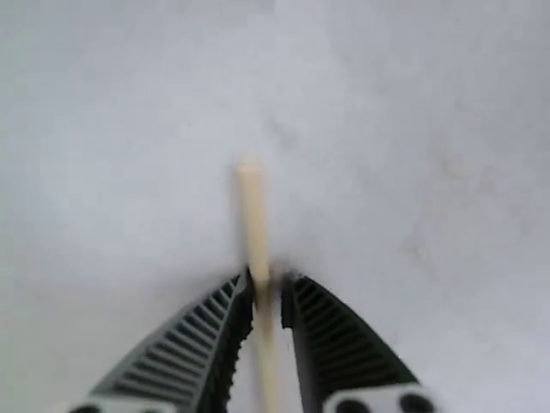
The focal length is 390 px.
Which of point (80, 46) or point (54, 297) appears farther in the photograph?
point (54, 297)

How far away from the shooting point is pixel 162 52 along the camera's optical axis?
97 mm

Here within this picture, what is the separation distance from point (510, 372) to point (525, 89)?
0.396 feet

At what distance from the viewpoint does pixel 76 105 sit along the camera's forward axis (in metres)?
0.102

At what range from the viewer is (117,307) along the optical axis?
13.4 centimetres

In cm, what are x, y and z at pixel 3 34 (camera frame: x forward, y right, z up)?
(9.3, -6.5, 4.2)

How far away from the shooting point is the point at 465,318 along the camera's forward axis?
0.149 meters

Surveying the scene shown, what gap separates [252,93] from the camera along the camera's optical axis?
4.05 inches

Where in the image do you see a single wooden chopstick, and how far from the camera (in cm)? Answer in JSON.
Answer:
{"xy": [251, 215], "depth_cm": 12.0}

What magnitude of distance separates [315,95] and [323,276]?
0.063 meters

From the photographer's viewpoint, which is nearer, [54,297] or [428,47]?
[428,47]

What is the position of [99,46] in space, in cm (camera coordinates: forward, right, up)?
(9.6, -4.3, 4.0)

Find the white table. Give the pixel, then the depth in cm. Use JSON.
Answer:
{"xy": [430, 129], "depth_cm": 11.3}

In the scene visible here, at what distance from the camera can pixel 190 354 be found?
0.305 feet

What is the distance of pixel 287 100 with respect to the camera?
0.104 m

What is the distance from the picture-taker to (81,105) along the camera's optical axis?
102mm

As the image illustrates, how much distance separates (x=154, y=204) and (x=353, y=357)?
0.070 meters

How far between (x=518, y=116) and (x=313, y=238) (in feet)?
0.230
